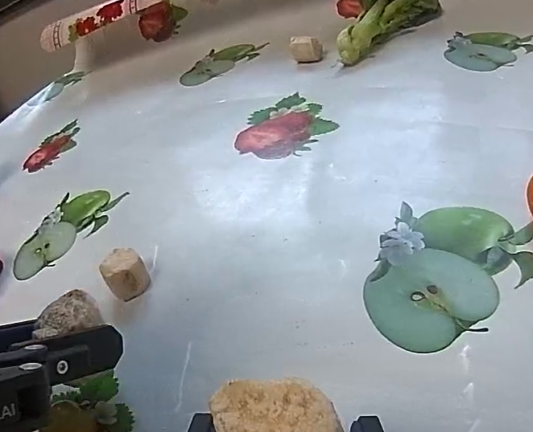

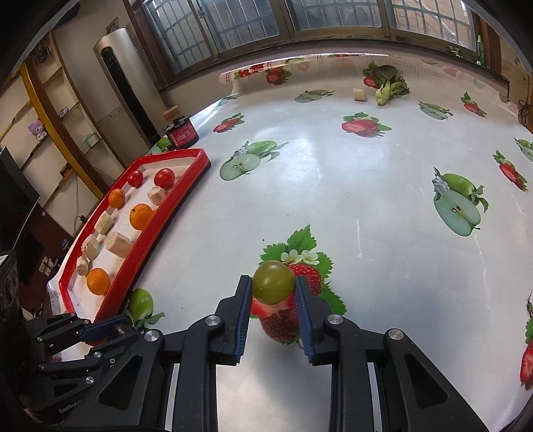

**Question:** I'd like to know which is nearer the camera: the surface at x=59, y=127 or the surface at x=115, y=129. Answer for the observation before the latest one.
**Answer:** The surface at x=115, y=129, I think.

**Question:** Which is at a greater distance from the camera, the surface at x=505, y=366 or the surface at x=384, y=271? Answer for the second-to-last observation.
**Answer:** I think the surface at x=384, y=271.

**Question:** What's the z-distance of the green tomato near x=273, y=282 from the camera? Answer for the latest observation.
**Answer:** Approximately 114mm.

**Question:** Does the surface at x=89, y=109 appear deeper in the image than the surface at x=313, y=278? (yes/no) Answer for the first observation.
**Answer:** yes

